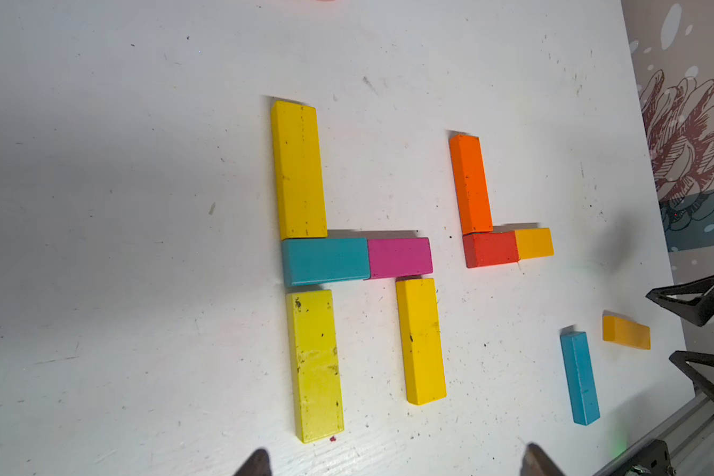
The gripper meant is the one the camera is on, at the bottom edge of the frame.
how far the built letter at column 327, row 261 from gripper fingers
About 16.4 cm.

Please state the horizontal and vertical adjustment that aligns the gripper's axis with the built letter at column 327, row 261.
4.5 cm left, 2.4 cm down.

